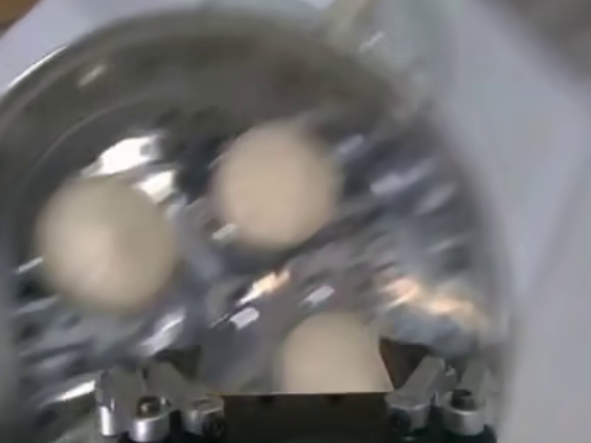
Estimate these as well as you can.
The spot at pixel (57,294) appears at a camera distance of 264 mm.
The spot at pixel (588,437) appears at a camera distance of 542 mm.
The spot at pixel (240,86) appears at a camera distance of 318 mm.
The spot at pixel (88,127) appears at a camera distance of 289 mm.
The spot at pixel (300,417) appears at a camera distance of 150 mm.
